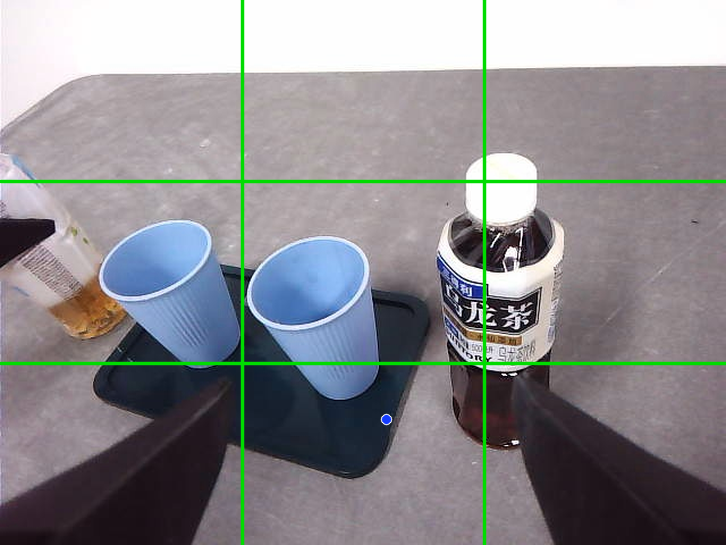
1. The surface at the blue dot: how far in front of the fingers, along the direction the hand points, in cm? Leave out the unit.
20.2
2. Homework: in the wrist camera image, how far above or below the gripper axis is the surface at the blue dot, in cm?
down 16.2
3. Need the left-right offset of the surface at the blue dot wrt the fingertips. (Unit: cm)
right 1.0
